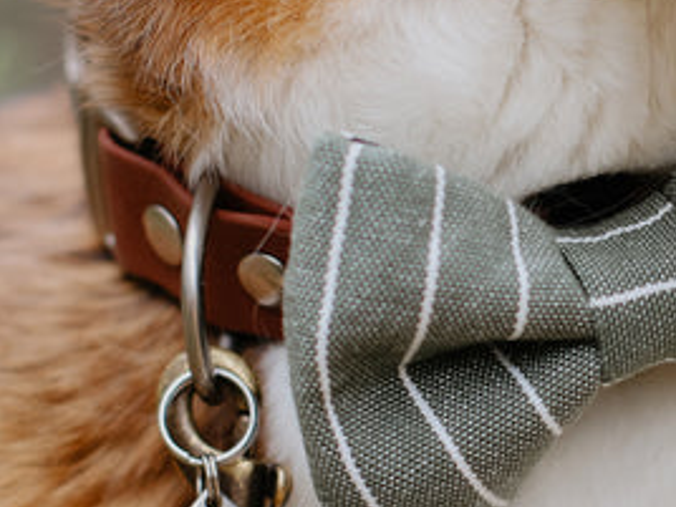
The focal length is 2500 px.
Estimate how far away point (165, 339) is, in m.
0.452
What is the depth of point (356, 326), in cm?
39.2
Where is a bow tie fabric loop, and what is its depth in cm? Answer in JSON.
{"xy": [624, 291], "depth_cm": 40.1}
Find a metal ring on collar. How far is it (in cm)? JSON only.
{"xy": [185, 422], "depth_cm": 41.9}
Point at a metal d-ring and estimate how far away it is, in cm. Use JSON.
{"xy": [195, 291], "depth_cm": 41.3}
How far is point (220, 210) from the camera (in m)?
0.425
